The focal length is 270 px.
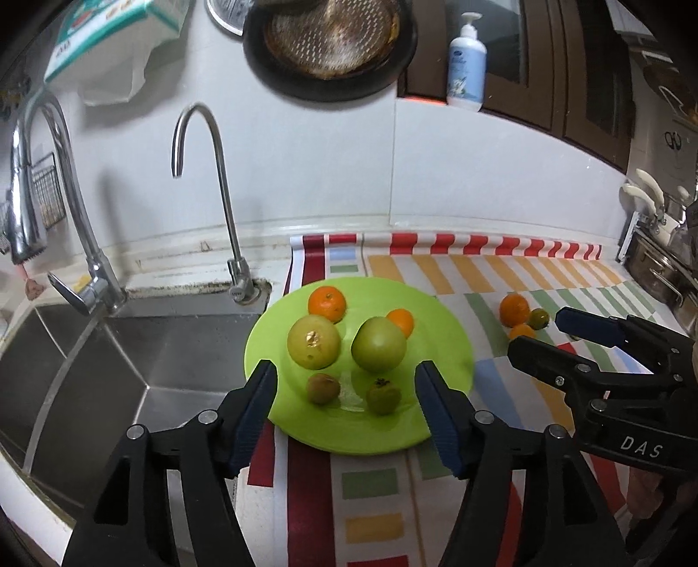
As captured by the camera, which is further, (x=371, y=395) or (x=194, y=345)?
(x=194, y=345)

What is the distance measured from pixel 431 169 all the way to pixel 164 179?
1.404ft

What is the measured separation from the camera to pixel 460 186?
1.261 ft

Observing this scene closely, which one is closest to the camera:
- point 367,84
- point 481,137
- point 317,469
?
point 317,469

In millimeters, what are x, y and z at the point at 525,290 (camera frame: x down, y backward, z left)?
(-10, -353, -283)

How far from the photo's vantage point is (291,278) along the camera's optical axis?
37.7 centimetres

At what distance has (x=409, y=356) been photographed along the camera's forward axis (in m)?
0.257

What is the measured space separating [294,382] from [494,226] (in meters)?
0.427

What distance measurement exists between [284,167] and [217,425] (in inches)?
14.44

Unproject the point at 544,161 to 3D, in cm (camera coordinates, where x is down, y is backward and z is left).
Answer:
(-25.1, -34.7, -36.8)

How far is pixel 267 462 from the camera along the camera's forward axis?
0.174 metres

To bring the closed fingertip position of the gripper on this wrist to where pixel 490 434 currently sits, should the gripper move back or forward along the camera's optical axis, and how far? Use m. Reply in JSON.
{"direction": "back", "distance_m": 0.066}

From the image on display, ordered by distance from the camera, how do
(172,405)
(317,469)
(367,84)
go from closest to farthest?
(317,469) → (367,84) → (172,405)

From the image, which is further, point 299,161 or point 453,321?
point 299,161

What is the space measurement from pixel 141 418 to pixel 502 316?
64.5 cm

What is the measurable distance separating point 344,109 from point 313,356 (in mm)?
321

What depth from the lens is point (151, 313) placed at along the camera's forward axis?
34.0 centimetres

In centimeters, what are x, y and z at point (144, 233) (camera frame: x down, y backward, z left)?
(-11.6, -38.0, 37.0)

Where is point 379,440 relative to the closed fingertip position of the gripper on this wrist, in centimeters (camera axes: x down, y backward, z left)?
(7.2, -4.7, -2.5)

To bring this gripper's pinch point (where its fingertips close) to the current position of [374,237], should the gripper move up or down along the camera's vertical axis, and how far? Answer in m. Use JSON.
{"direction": "up", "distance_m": 0.125}

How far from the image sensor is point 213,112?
11.16 inches

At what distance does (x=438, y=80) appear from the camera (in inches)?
12.73

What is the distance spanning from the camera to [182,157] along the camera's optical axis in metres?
0.151

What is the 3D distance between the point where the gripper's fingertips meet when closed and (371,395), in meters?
0.081

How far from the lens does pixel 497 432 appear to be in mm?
65

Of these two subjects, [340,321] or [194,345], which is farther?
[194,345]

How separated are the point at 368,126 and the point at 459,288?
0.263 metres
